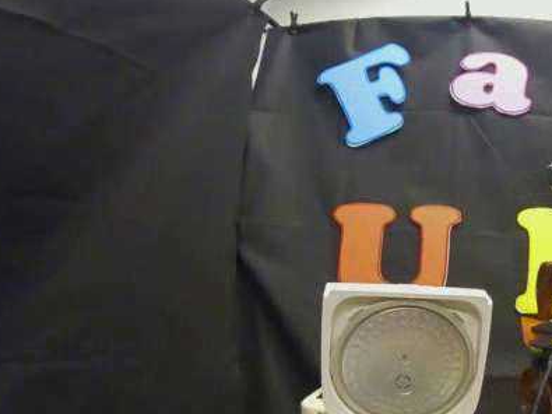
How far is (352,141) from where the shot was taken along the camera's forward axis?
3.824 feet

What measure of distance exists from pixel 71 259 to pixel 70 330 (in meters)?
0.149

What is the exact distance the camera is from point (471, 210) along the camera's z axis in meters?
1.019

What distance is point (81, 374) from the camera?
767 mm

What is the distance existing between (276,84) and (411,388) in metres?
1.028

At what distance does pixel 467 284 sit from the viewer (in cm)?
96.7

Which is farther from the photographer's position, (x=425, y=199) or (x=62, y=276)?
(x=425, y=199)

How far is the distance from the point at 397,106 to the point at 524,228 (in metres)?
0.499

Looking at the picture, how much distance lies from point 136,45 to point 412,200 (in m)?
0.809

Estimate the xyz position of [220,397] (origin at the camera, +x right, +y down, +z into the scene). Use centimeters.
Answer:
(-16.4, 51.1, 100.4)

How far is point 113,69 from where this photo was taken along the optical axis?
89.6cm

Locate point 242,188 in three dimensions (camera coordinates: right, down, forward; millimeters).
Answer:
(-92, -59, 1196)

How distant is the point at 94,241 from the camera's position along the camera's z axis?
850mm

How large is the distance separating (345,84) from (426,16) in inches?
14.37

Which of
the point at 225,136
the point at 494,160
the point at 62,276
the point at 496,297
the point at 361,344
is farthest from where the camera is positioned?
the point at 225,136

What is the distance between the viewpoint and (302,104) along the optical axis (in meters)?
1.238

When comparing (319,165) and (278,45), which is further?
(278,45)

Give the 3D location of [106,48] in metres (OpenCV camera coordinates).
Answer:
(-0.397, -0.403, 0.873)

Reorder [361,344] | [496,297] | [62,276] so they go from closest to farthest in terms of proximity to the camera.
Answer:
[361,344] < [62,276] < [496,297]

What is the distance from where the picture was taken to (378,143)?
3.758 feet

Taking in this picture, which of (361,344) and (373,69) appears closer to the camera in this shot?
(361,344)

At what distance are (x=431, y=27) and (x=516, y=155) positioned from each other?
52.6cm

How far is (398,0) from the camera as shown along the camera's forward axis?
5.573ft
